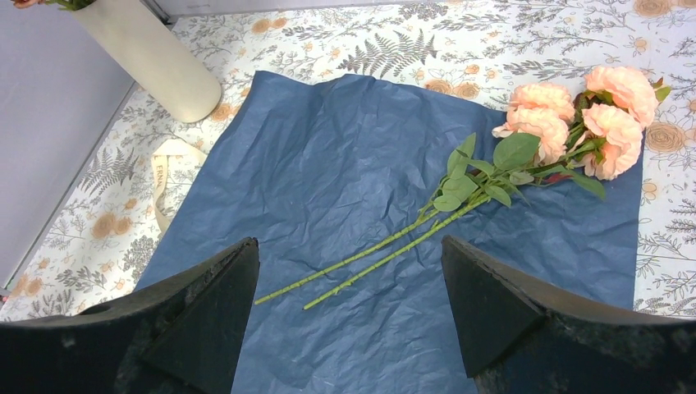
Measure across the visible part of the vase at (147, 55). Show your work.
Actual span: about 8.4 cm
Opposite edges: (130, 73), (171, 32)
Span in the image = sqrt((171 - 130)^2 + (73 - 32)^2) = 58 px
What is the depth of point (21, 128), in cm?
63.0
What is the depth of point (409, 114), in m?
0.440
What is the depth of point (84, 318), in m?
0.064
